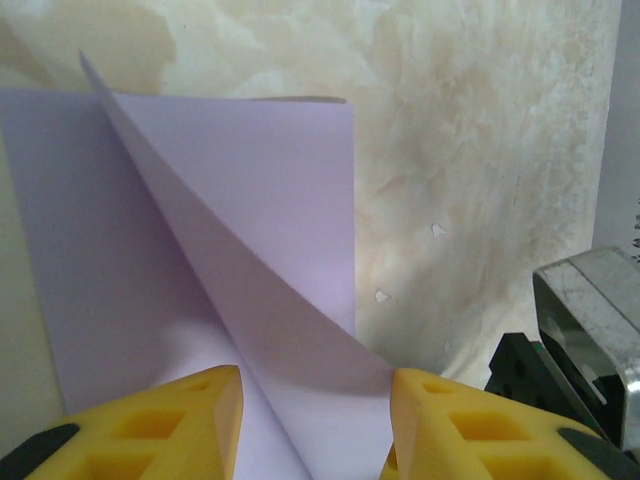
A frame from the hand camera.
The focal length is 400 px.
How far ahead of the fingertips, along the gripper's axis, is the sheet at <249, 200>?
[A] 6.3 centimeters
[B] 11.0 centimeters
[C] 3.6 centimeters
C
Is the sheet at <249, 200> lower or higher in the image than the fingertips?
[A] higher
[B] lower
A
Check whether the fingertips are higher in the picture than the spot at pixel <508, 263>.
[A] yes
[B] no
B
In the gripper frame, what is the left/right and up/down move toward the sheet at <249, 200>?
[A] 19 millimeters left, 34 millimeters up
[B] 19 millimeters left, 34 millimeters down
A
